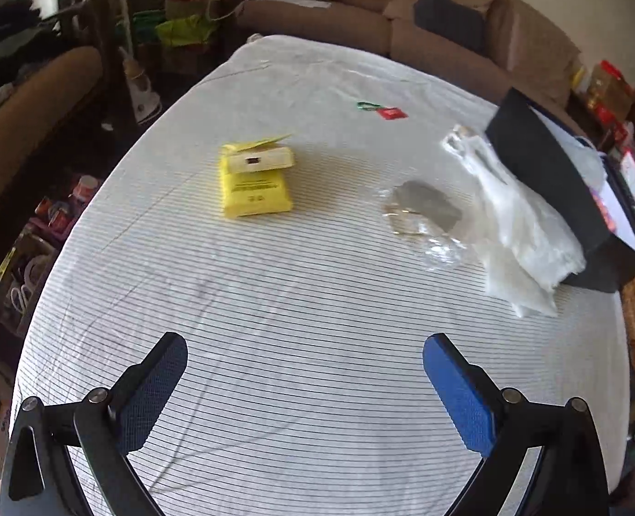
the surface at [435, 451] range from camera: 17.0 centimetres
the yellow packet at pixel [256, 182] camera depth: 23.9 centimetres
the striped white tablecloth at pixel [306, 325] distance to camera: 20.7 centimetres
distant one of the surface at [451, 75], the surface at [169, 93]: The surface at [169, 93]
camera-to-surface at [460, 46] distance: 93.0 centimetres
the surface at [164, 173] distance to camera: 25.4 centimetres
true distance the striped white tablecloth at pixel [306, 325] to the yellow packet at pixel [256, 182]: 12.9 centimetres
